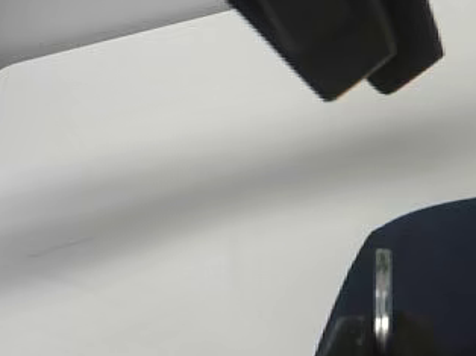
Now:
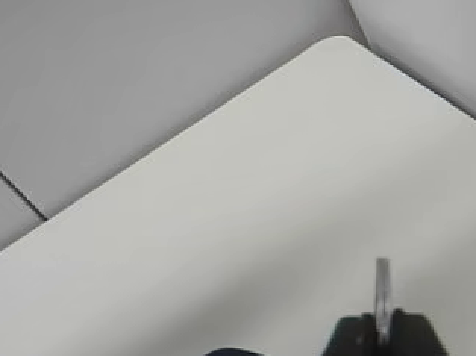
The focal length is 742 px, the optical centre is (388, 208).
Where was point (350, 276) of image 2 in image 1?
out of view
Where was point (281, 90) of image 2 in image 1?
out of view
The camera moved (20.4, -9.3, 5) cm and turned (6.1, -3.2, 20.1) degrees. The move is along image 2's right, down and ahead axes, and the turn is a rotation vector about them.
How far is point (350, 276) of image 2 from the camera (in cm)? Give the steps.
Same point in image 1: out of view, so can't triangulate
Depth by eye ~ 49.2 cm
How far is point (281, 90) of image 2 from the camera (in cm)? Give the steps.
Same point in image 1: out of view, so can't triangulate
Depth by eye ~ 72.2 cm
